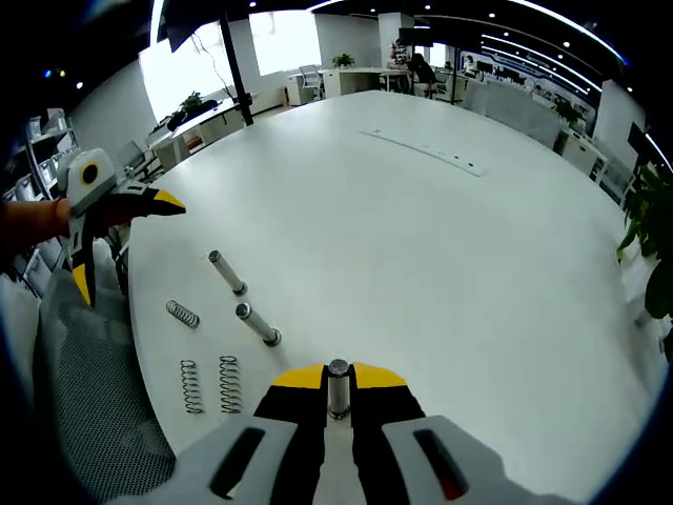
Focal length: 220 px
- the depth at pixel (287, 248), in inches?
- 9.9 inches.
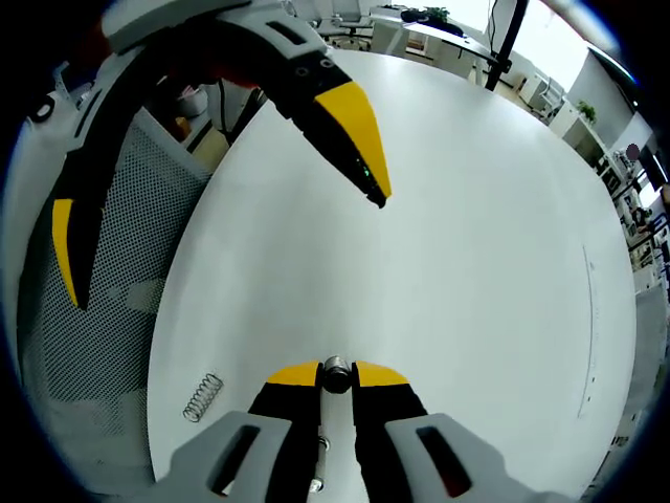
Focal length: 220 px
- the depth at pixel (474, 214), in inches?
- 7.9 inches.
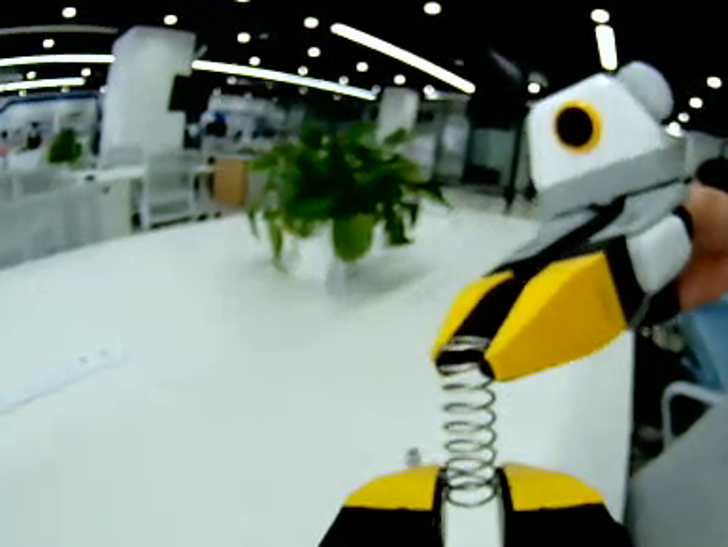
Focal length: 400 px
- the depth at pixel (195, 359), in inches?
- 18.8 inches.
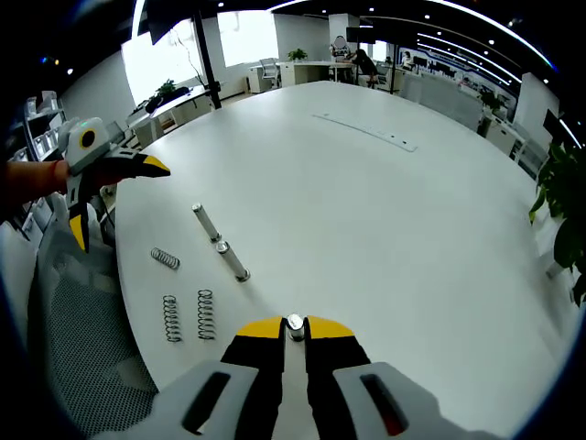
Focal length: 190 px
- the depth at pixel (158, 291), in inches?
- 7.4 inches.
